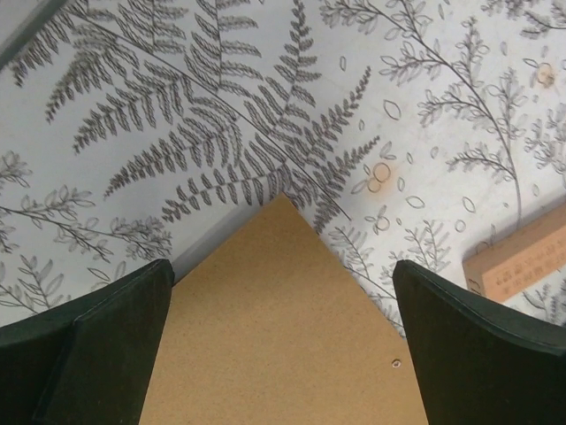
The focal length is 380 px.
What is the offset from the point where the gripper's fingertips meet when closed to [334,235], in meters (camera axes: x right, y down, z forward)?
(0.022, -0.010, 0.020)

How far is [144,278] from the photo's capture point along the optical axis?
12.0 centimetres

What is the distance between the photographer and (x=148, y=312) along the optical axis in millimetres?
121

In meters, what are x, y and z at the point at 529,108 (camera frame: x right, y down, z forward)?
(0.118, -0.050, 0.179)

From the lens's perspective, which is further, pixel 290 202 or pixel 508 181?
pixel 508 181

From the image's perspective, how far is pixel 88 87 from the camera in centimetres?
12.6

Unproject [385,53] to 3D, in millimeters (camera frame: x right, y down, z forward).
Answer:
(41, -64, 151)

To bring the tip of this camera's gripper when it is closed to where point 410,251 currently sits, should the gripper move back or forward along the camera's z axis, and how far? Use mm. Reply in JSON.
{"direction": "forward", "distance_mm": 35}

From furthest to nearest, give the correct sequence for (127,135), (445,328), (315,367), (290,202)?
(315,367) > (290,202) > (127,135) > (445,328)

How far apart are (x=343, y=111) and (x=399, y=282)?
71 millimetres

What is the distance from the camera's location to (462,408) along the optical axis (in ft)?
0.300

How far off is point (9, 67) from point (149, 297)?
0.084 metres

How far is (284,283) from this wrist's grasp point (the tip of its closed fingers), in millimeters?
21

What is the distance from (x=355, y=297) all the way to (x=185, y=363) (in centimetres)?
8.2

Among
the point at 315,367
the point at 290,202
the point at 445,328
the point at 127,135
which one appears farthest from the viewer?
the point at 315,367

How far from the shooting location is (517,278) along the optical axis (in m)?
0.190

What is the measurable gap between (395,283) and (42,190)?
133mm

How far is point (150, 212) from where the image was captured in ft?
0.471

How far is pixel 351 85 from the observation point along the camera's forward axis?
151 millimetres

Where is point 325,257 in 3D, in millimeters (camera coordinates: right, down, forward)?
(19, 20, 169)

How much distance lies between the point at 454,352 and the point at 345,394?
0.383 ft

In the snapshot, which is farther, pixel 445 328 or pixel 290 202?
pixel 290 202

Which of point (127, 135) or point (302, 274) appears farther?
point (302, 274)

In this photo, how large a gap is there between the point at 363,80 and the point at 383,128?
2.2 cm

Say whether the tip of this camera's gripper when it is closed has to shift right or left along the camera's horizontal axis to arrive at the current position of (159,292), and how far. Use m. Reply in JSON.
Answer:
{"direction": "left", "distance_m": 0.044}

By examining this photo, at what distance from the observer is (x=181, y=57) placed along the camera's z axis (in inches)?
5.18

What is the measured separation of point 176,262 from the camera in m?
0.152
